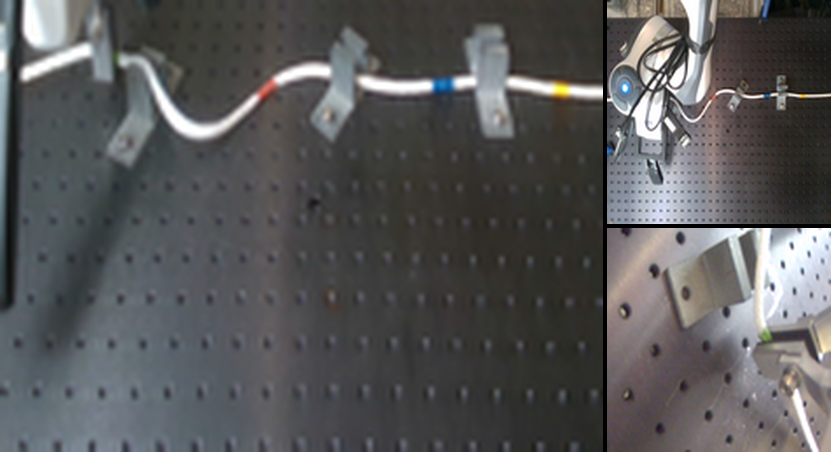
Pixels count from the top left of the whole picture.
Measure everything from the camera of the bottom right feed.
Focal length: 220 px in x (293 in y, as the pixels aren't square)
Compute the depth of the grey bent-metal fixture at (710, 281) in camera coordinates. In m, please. Leave out the unit. -> 0.138
How much farther off is pixel (827, 281) than pixel (635, 421) (m)? Leave out the unit. -> 0.138
Looking at this photo, what's the depth of pixel (649, 423) (m)? Leave out the unit. -> 0.118
What depth does the camera see pixel (677, 407) at (m)? Leave out the unit. -> 0.128
Does pixel (685, 310) fall at a range of less than 0.08 meters from the camera? Reply YES or NO. -> NO.
